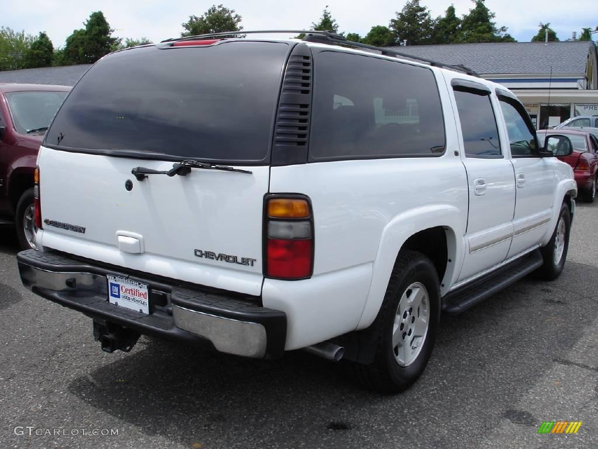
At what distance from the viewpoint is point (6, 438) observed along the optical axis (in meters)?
2.80

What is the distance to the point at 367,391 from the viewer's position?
337 cm

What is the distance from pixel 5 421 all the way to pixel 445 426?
2.31 metres

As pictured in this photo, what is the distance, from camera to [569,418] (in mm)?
3148

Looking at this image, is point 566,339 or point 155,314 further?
point 566,339

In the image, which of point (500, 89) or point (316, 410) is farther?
point (500, 89)

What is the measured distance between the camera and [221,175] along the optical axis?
2576mm

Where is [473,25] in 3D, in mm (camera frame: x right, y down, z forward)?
(22308, -25362, 72312)

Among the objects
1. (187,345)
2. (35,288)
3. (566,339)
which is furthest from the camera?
(566,339)

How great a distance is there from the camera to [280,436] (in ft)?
9.42

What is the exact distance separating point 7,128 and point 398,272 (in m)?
5.02

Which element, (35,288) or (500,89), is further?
(500,89)

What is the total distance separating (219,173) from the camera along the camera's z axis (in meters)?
2.58

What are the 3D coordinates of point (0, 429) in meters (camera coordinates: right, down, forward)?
(-1.51, 1.04, 2.88)

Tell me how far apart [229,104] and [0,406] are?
2.08m

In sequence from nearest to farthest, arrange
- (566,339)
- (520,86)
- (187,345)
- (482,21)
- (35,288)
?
1. (187,345)
2. (35,288)
3. (566,339)
4. (520,86)
5. (482,21)

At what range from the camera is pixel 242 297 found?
2.60 m

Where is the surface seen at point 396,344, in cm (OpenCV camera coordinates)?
(57, 70, 333)

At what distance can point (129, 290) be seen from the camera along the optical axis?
2.92 metres

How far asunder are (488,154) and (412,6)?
71329mm

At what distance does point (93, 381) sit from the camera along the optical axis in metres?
3.41

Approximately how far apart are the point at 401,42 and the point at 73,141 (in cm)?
7212

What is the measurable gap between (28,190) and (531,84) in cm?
3058
